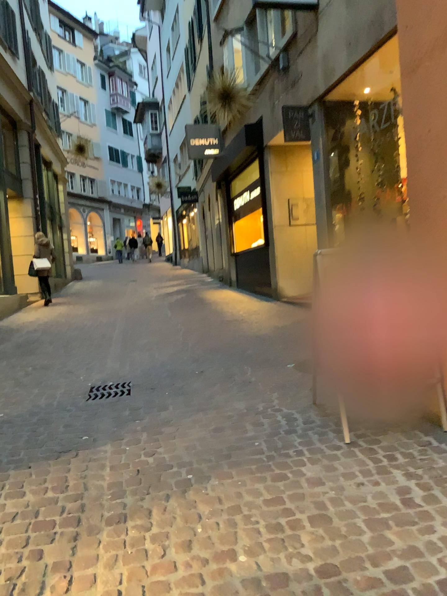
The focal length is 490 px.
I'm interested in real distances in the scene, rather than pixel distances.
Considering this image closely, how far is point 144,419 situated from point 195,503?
1.22 meters

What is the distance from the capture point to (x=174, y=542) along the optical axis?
6.77 ft

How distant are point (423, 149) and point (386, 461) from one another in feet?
5.99

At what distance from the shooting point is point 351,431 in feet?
9.96

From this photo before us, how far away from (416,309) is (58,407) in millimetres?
2702

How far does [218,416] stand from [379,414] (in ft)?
3.52

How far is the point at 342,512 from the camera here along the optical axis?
7.16ft

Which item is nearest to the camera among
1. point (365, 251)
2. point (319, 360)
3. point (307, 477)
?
point (307, 477)

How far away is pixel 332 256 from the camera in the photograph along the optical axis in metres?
3.05

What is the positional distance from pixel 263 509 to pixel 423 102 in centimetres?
246

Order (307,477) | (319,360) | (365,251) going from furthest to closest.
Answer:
(319,360) > (365,251) > (307,477)

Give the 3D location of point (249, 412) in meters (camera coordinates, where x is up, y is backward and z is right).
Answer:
(-0.85, -3.49, 0.19)

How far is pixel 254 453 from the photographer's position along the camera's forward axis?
111 inches

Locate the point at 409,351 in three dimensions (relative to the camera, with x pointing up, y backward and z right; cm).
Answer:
(-37, -305, 116)

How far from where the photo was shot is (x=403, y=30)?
9.87 ft

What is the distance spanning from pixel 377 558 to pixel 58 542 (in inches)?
51.7

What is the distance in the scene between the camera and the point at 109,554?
2018 mm

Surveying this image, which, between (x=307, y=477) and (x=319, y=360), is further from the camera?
(x=319, y=360)

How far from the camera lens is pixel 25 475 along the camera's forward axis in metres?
2.73

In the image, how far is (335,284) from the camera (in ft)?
10.1

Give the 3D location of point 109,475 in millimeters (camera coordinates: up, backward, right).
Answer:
(-998, -2689, -615)
